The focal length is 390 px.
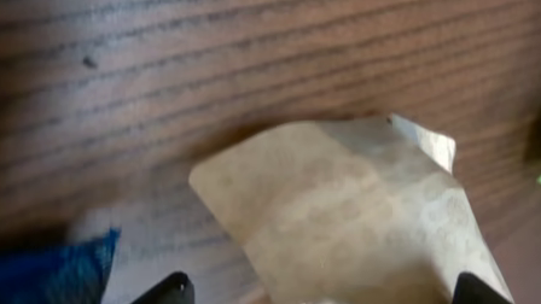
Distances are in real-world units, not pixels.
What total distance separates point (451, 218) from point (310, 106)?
6.3cm

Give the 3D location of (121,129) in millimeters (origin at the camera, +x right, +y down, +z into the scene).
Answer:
(-40, -6, 112)

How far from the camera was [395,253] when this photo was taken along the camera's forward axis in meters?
0.095

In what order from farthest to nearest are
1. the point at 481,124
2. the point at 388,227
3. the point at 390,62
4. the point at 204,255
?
the point at 481,124, the point at 390,62, the point at 204,255, the point at 388,227

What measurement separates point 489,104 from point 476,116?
0.013 meters

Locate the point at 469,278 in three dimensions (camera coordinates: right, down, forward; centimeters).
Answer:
(4.3, 2.7, 8.0)

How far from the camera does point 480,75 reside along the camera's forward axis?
190 millimetres

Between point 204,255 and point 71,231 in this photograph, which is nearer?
point 71,231

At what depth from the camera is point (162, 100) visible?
11.6cm

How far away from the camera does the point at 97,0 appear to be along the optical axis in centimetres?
10.2

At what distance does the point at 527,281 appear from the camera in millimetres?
292

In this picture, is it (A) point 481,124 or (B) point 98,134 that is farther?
(A) point 481,124

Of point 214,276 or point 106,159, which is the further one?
point 214,276

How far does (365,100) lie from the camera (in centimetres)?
15.5

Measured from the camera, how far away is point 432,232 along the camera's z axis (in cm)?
9.9

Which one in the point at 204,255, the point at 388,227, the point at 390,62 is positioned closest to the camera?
the point at 388,227

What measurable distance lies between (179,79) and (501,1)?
6.54 inches

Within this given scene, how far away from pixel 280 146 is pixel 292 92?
27 millimetres

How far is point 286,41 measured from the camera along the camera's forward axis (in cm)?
13.0

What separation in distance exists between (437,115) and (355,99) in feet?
0.178

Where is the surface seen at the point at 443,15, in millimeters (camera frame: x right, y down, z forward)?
(76, -60, 165)

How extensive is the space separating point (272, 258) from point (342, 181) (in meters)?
0.027

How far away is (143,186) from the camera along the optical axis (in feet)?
0.391
